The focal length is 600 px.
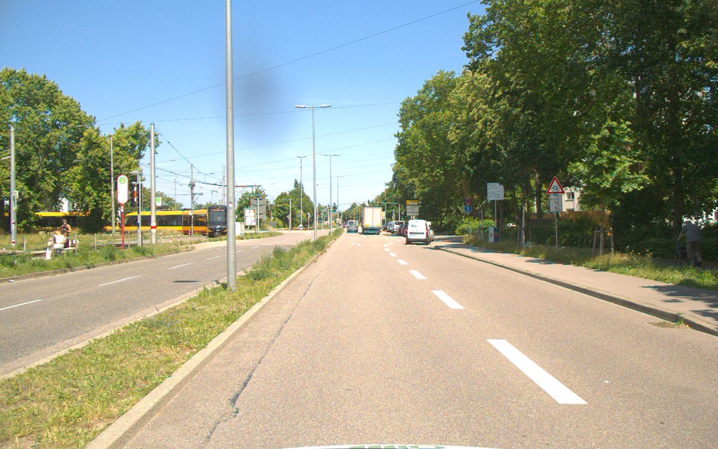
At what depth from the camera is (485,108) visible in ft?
150

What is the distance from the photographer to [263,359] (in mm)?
6723

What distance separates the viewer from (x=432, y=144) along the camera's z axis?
2820 inches

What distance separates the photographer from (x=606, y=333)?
8836 mm

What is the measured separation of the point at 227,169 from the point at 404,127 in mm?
60963

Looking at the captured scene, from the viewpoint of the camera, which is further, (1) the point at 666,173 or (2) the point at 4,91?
(2) the point at 4,91

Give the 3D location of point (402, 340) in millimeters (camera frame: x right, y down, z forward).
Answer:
(511, 1525, 8081)

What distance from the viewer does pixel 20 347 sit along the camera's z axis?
26.0ft

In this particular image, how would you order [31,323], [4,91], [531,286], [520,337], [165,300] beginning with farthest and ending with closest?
[4,91], [531,286], [165,300], [31,323], [520,337]

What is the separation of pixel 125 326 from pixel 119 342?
77.9 inches

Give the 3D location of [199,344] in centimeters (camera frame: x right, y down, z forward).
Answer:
(-192, 137, 703)

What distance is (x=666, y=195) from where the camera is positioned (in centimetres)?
2849

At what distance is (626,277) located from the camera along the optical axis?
54.1 ft

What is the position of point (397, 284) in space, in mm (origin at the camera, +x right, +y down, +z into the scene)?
(837, 1553, 15354)

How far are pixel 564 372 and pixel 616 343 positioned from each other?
212 centimetres

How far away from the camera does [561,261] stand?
23.1 meters

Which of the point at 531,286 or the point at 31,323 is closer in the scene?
the point at 31,323

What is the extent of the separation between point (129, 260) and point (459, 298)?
1942 centimetres

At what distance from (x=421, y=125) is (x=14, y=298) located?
63.6 meters

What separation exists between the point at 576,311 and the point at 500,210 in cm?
4622

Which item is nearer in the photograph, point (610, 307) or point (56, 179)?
point (610, 307)

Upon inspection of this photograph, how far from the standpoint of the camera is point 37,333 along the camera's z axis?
8.90 meters

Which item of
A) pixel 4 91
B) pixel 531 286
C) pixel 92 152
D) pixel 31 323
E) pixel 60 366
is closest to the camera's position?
pixel 60 366
